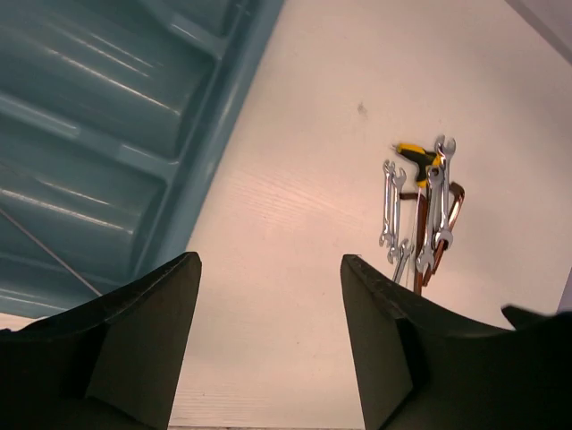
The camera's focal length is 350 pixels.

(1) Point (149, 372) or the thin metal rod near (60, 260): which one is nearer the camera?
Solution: point (149, 372)
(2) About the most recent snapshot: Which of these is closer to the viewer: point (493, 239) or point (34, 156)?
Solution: point (34, 156)
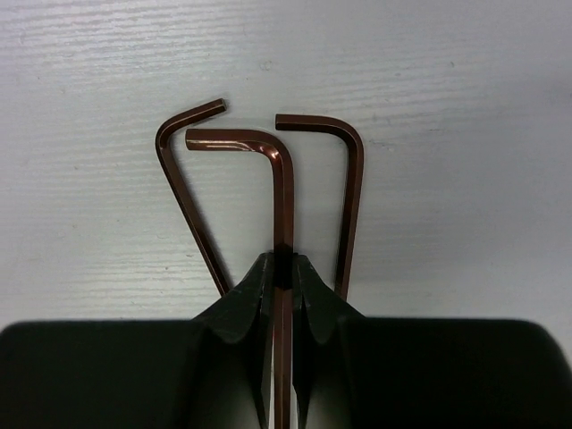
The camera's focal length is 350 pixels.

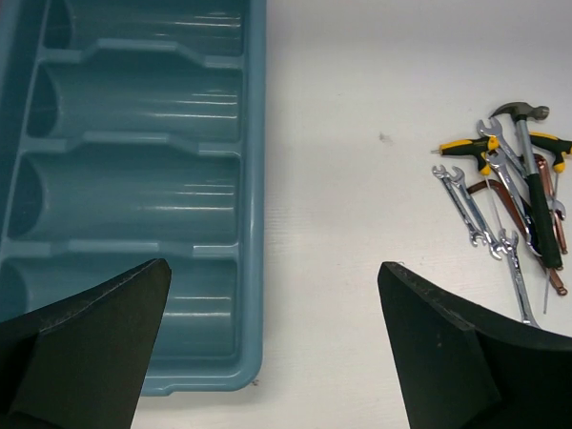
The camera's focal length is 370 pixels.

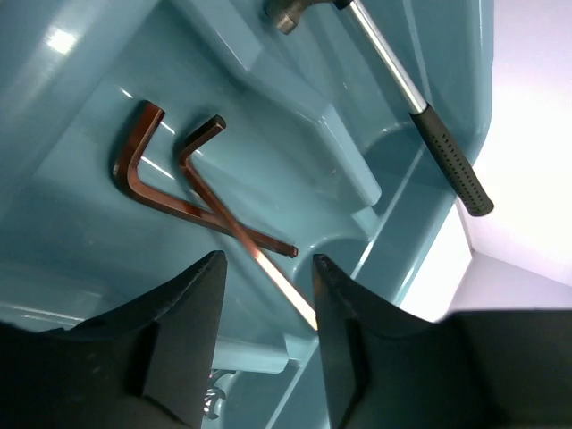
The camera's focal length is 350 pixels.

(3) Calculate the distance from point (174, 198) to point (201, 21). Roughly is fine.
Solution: about 9 centimeters
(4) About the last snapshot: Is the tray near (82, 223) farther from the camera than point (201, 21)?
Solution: yes
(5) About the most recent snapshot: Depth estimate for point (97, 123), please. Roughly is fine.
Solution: about 15 centimeters
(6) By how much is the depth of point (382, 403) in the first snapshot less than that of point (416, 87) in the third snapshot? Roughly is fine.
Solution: 45 centimeters
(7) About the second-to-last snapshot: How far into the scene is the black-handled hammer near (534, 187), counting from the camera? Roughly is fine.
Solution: about 49 centimeters
